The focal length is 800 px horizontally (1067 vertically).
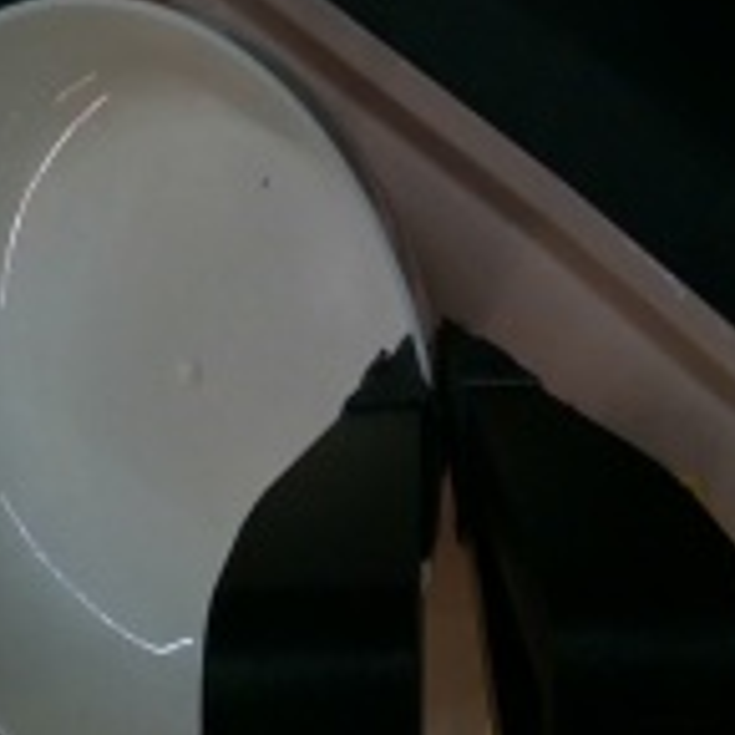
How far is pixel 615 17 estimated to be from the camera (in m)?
0.172

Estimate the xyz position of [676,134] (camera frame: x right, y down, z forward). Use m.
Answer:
(0.070, -0.039, 0.174)

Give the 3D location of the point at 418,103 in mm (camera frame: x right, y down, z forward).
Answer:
(12, -46, 181)

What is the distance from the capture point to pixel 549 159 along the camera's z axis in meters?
0.181

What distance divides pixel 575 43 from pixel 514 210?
32mm

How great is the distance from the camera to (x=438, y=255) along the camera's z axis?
189mm

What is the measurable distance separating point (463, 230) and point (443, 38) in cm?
3.4

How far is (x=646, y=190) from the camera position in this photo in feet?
0.585

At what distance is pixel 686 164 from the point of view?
0.576 ft

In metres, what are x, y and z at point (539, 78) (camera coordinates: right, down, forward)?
(0.040, -0.050, 0.178)

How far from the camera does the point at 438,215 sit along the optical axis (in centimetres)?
18.7

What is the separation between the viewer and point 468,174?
0.184 m

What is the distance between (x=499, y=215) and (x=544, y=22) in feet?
0.113

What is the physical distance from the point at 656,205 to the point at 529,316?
3.5cm

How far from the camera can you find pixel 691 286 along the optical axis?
7.13 inches

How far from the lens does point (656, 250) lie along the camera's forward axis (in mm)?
181
